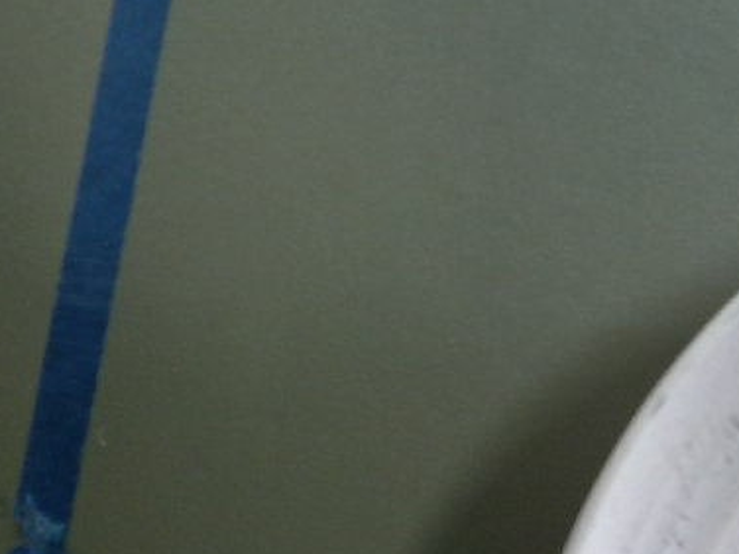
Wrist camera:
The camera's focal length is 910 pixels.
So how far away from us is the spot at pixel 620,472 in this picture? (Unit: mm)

~134 millimetres

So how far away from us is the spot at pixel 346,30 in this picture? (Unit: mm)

~171 millimetres

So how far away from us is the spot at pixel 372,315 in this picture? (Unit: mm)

~167 millimetres

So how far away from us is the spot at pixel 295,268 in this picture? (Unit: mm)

~168 millimetres

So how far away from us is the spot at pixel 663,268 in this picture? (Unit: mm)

~165 millimetres

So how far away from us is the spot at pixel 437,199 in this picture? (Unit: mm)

~168 millimetres

